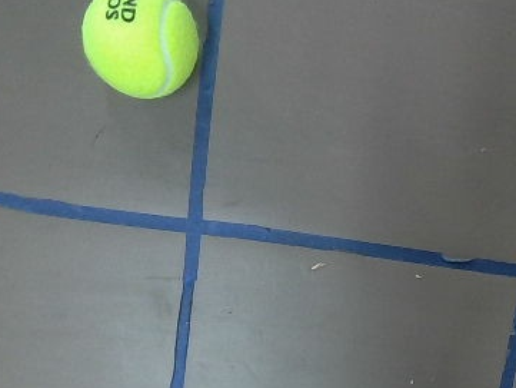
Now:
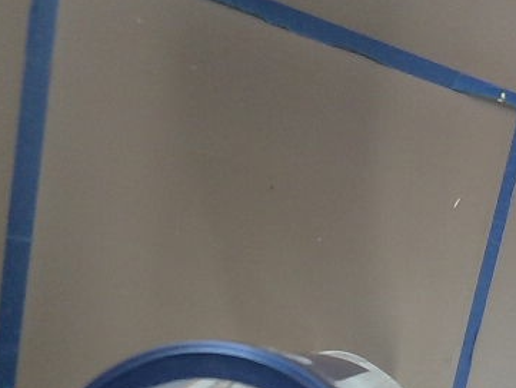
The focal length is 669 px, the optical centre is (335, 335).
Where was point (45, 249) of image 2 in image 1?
out of view
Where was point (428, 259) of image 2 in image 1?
out of view
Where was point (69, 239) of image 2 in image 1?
out of view
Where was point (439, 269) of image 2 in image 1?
out of view
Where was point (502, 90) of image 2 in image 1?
out of view
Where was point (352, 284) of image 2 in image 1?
out of view
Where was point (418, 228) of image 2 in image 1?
out of view
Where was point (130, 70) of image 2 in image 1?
out of view
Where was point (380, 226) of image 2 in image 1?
out of view
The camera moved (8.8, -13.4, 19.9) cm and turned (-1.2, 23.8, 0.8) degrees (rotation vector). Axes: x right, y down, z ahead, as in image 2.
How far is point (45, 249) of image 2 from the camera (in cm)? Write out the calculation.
In image 1: out of view, so can't triangulate
Depth ≈ 28.0 cm
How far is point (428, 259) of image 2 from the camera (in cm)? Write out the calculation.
In image 1: out of view, so can't triangulate
Depth ≈ 36.4 cm
